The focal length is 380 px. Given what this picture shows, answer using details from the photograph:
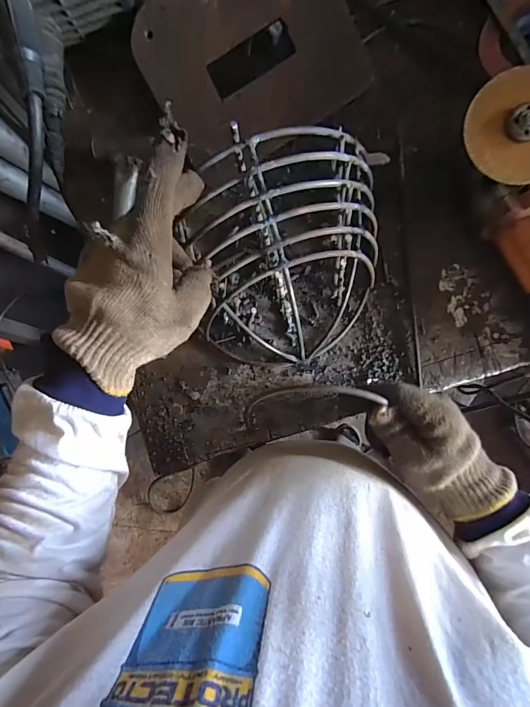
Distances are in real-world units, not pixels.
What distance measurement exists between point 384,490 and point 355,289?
0.235m

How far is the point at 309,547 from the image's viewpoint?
9.13 inches

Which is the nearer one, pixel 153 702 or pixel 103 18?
pixel 153 702

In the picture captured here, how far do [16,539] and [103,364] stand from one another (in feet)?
0.464

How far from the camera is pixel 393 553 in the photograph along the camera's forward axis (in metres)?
0.241

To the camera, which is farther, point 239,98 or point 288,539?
point 239,98

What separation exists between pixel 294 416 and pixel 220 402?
0.087 meters

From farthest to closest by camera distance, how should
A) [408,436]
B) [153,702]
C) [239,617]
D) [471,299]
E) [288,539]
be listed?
1. [471,299]
2. [408,436]
3. [288,539]
4. [239,617]
5. [153,702]

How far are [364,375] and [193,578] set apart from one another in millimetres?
290

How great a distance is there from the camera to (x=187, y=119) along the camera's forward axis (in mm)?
464

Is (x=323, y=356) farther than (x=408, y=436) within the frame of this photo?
Yes

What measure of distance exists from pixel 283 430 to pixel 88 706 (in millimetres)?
305

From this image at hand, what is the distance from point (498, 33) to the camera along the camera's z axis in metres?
0.475

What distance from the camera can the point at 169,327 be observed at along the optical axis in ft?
0.942

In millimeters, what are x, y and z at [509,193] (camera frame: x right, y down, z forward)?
(224, -136, 391)

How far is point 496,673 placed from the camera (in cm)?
16.5

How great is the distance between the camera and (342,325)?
1.456ft

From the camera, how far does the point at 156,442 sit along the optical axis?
418mm

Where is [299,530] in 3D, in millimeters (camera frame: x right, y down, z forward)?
(24, 128, 246)

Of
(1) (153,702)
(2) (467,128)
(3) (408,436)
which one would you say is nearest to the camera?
(1) (153,702)

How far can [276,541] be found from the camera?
0.775ft

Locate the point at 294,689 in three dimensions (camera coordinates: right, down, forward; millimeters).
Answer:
(14, 156, 148)

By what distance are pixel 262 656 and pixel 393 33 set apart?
60.4 centimetres
